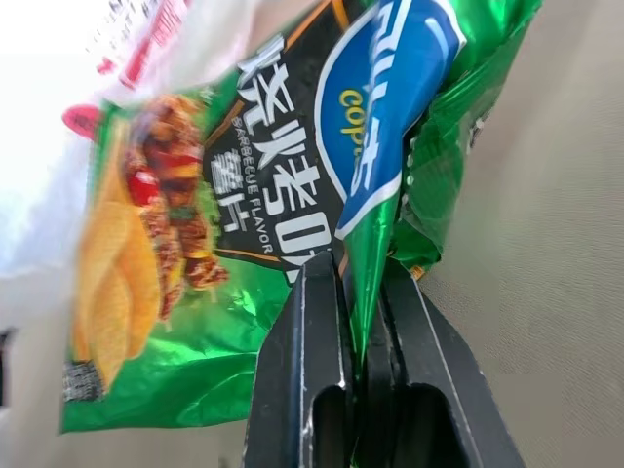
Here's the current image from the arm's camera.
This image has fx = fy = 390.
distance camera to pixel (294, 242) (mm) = 111
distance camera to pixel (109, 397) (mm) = 138
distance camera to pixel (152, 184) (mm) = 144
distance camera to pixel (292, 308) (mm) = 68
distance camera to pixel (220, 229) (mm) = 126
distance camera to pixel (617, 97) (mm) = 101
